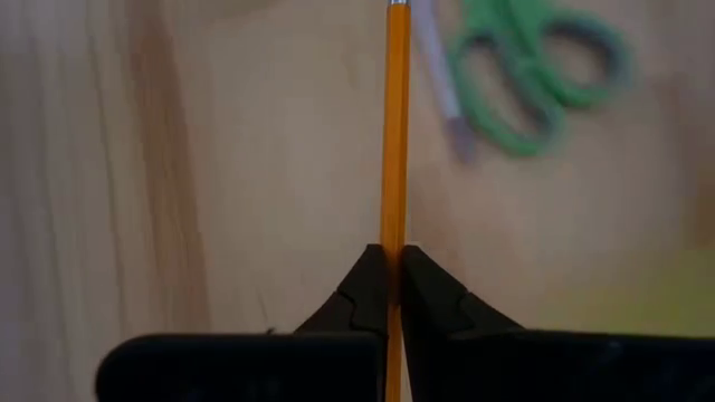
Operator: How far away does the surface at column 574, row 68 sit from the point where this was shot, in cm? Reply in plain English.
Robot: 19 cm, roughly.
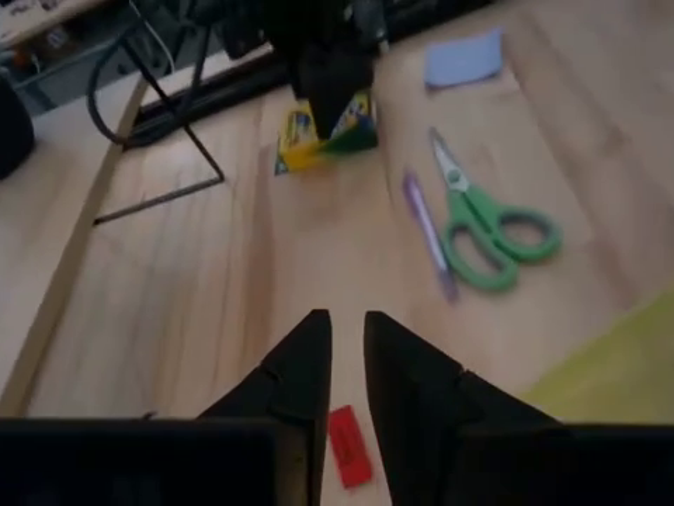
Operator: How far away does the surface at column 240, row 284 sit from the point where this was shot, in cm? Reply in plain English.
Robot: 42 cm, roughly.
